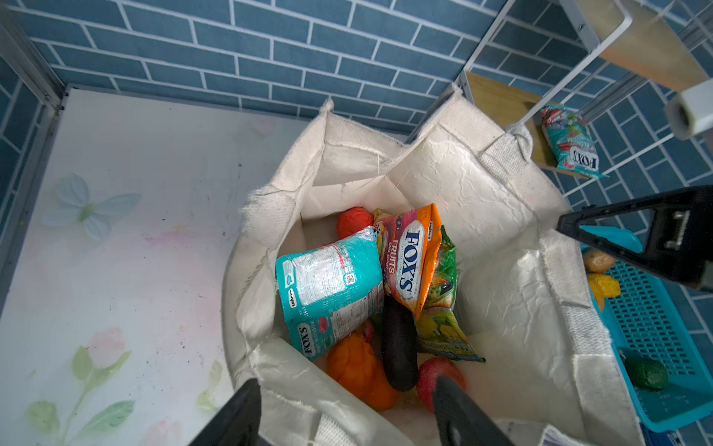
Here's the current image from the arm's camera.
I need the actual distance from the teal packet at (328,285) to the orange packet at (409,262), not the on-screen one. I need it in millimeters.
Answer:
105 mm.
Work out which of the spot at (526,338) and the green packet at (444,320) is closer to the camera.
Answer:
The spot at (526,338).
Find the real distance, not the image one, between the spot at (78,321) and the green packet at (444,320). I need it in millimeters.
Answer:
475 mm.
